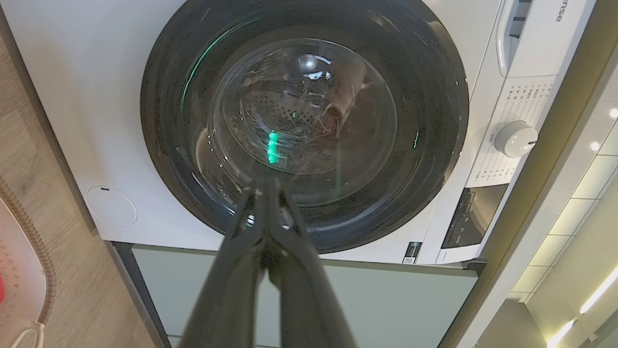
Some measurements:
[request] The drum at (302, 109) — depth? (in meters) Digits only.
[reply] 0.52
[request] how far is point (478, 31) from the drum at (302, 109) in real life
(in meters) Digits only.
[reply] 0.26
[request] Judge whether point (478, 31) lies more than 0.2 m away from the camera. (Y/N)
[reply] Y.
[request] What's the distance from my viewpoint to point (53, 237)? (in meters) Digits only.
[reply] 0.61
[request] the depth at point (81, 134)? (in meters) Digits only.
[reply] 0.55
